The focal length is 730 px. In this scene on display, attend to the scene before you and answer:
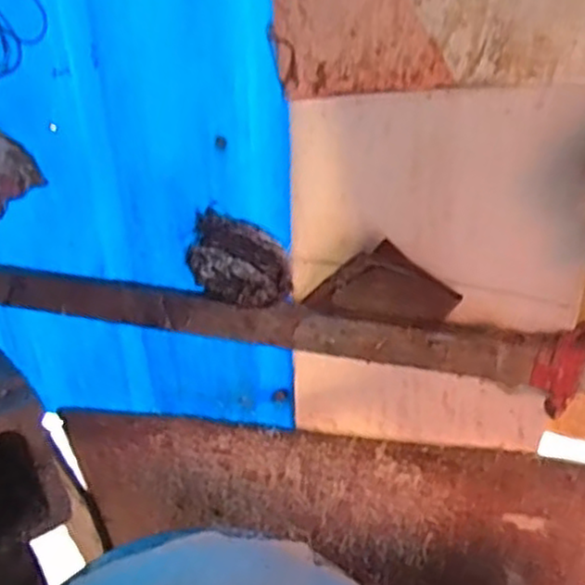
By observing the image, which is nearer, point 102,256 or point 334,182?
point 334,182

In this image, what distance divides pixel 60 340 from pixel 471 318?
583 millimetres

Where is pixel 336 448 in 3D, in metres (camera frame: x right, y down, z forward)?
(0.057, 0.207, 0.936)

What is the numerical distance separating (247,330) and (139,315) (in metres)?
0.145

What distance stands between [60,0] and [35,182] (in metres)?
0.192

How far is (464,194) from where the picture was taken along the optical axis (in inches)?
29.27

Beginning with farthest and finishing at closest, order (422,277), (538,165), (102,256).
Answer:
(102,256) > (422,277) > (538,165)

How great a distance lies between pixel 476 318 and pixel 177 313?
0.348 meters

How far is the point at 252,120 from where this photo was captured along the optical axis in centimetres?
81.1

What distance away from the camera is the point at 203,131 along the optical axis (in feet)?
2.720

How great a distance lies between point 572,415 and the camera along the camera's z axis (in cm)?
83.6

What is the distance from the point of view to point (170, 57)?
0.808 metres

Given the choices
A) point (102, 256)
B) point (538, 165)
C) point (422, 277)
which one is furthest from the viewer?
point (102, 256)

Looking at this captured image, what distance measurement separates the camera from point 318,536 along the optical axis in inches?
40.09

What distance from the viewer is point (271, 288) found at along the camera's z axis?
84.7 cm

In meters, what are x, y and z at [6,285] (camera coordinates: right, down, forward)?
(-0.351, -0.003, 0.922)

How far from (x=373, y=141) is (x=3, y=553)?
66.7 cm

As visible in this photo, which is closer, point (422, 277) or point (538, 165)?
point (538, 165)

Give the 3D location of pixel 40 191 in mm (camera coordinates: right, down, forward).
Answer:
(-306, -116, 932)

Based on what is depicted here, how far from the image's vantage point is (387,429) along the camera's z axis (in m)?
0.930

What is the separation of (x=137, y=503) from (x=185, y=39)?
2.195 feet

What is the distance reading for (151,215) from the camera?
89.8 cm
